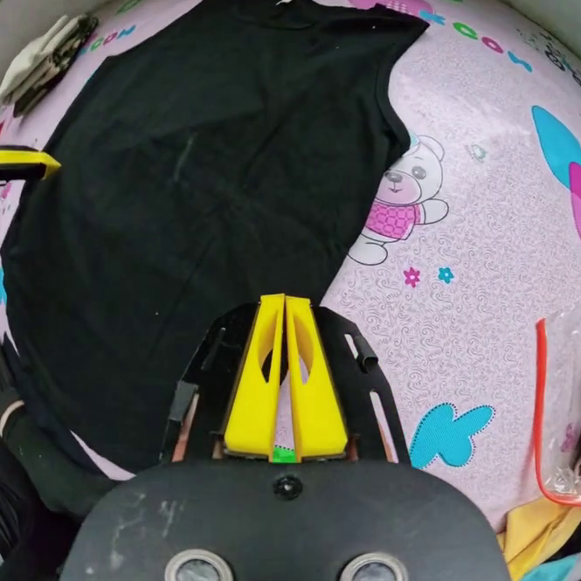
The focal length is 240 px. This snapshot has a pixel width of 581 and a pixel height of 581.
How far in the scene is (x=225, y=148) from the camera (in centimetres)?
21.3

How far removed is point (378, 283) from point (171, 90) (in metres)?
0.325

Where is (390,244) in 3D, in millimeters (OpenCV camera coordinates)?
(87, -41, 202)

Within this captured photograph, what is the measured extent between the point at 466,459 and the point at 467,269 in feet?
0.679

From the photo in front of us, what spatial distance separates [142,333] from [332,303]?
0.190 meters

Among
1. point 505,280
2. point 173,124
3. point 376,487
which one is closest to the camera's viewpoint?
point 376,487

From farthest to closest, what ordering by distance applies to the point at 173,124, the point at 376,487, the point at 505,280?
1. the point at 173,124
2. the point at 505,280
3. the point at 376,487

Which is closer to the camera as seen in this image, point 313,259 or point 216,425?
point 216,425

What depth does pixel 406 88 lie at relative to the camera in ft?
0.653

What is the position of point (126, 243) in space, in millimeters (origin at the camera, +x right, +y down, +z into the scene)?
(-175, -51, 225)

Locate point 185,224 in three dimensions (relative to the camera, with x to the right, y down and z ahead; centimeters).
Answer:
(-10.0, -6.3, 21.8)

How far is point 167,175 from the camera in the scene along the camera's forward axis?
0.722ft

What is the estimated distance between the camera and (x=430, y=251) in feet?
0.647

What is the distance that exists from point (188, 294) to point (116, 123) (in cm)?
25.8

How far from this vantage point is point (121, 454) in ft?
0.747

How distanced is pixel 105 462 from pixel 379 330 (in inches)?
15.83

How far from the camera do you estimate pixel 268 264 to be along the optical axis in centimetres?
21.0

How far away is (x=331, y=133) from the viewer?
204 millimetres

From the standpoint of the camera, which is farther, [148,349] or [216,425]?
[148,349]

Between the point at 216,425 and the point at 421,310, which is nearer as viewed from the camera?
the point at 216,425

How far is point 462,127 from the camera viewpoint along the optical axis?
0.629 ft

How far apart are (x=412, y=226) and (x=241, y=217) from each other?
0.154 meters

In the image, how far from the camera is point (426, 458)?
19.4 centimetres
